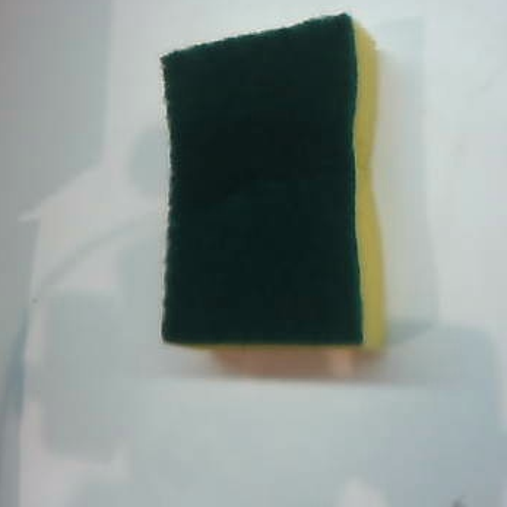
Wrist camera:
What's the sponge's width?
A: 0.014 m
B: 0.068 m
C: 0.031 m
B
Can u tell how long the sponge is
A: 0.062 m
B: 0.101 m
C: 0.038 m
B
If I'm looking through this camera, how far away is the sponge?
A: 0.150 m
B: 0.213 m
B
